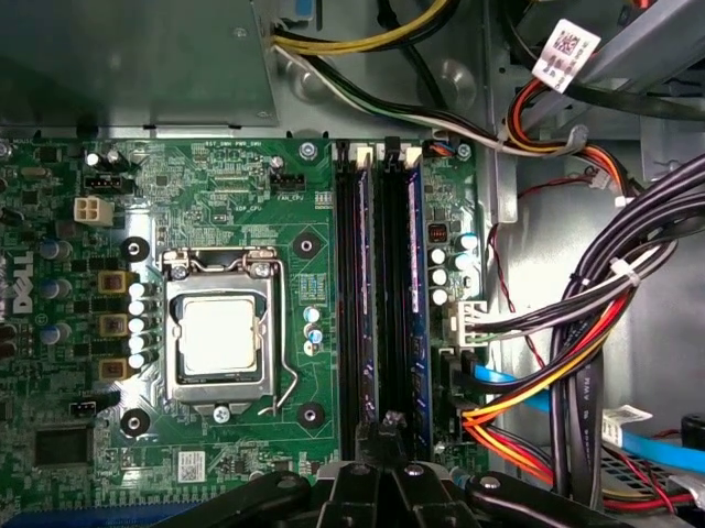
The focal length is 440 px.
Could you tell me the width of the CPU socket seen at (x=226, y=323)? Don't use digits. Answer: fifty millimetres
Looking at the picture, what's the actual width of the white tag seen at (x=571, y=44)? Don't use digits. Answer: thirteen millimetres
What is the longest measurement of the white tag seen at (x=571, y=44)? Don't use digits. Answer: twenty-one millimetres
Is the CPU socket seen at (x=226, y=323) nearer the camera than the white tag seen at (x=571, y=44), or is it the reverse? Answer: the white tag
